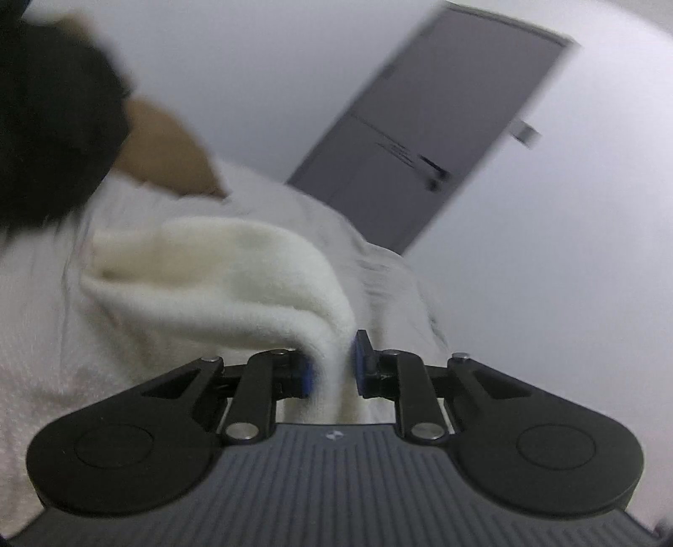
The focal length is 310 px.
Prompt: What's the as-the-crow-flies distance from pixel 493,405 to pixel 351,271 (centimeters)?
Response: 54.3 centimeters

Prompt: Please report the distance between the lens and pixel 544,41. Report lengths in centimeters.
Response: 96.7 centimeters

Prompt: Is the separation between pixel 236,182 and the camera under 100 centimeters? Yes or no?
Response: yes

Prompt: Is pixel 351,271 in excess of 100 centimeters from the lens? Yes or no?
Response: no

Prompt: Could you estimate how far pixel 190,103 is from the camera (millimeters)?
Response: 1399 millimeters

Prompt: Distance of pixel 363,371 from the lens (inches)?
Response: 4.1 inches

